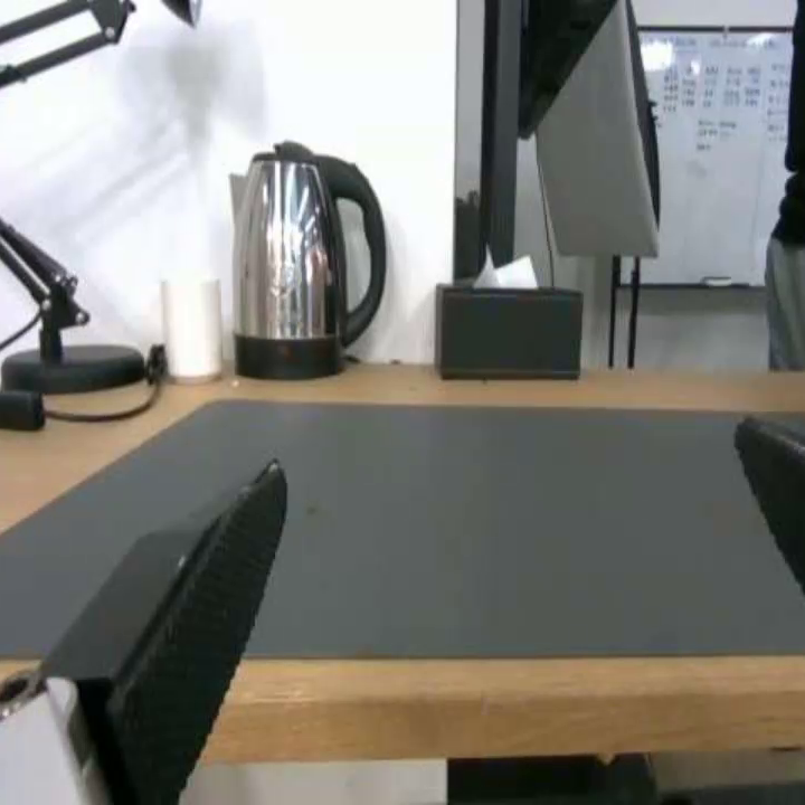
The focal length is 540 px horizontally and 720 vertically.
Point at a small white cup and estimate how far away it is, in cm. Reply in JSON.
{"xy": [193, 329], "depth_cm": 66.0}
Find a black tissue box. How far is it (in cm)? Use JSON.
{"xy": [508, 332], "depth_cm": 74.5}
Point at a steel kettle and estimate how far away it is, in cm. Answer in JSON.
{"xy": [301, 262], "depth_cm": 68.8}
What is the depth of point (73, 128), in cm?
77.4
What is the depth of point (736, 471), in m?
0.425
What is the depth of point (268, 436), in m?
0.475
